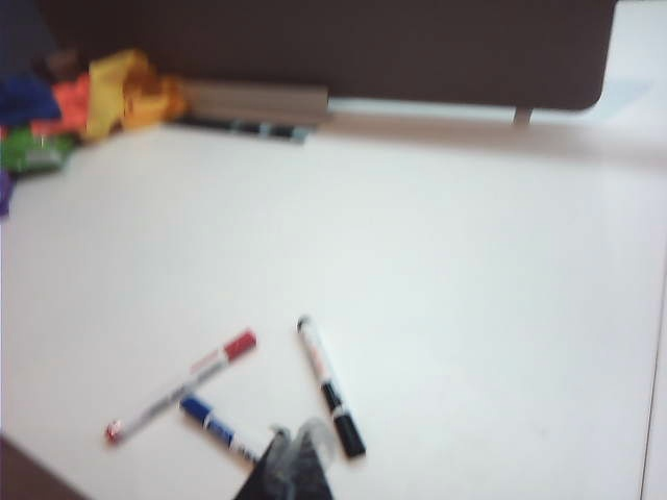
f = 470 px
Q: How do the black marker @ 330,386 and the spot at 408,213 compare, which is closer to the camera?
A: the black marker @ 330,386
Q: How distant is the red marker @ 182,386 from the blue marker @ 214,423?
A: 5.5cm
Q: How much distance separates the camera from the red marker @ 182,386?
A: 41.1cm
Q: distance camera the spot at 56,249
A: 64.5cm
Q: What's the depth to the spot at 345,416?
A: 36.3cm
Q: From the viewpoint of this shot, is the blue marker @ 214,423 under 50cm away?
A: yes
